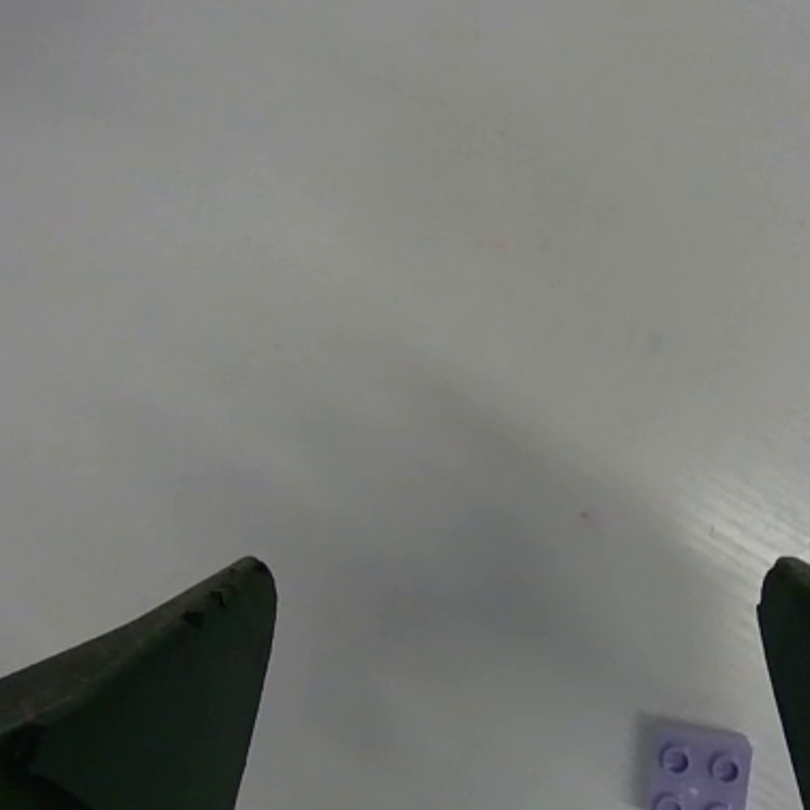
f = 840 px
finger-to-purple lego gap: 6.6 in
